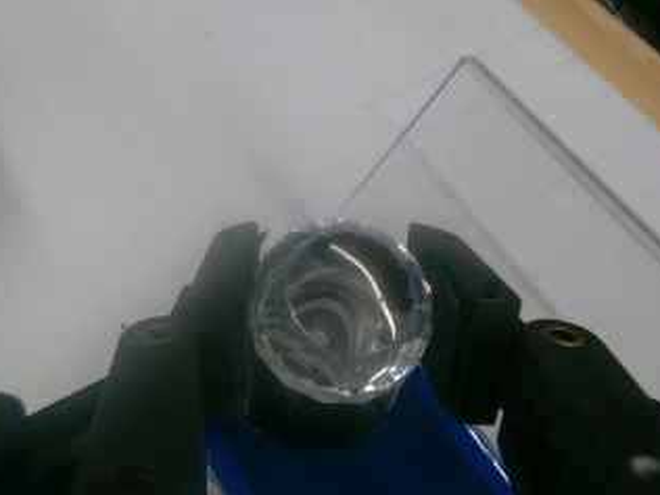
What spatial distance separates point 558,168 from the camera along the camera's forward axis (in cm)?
25.3

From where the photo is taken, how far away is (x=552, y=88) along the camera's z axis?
11.06 inches

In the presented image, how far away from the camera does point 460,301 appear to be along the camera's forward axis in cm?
8.1

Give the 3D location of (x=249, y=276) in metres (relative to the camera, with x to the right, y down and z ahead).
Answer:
(-0.016, 0.006, 0.086)

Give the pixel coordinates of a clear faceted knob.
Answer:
(341, 310)

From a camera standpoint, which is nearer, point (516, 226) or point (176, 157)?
point (176, 157)

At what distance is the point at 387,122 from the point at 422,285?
0.171 meters

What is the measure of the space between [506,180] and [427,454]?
0.146 metres

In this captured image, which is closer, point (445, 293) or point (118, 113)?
point (445, 293)

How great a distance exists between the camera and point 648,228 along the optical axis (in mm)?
247

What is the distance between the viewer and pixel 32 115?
198 millimetres

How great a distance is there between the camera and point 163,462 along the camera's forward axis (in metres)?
0.048

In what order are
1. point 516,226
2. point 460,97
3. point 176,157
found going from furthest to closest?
point 460,97 → point 516,226 → point 176,157

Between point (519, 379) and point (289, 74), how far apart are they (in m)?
0.209

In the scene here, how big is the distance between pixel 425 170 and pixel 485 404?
165 millimetres

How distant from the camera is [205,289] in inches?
3.04

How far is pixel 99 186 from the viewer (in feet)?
0.625

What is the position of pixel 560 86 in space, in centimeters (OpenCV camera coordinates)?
(13.8, -9.7, 28.3)
